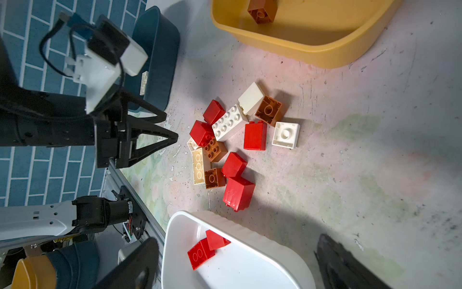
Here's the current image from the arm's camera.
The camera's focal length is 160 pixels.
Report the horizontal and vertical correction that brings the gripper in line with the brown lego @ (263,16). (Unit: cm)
4.7 cm to the right, 14.8 cm up
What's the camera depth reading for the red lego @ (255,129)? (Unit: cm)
25.2 cm
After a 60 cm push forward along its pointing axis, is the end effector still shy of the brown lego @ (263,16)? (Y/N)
N
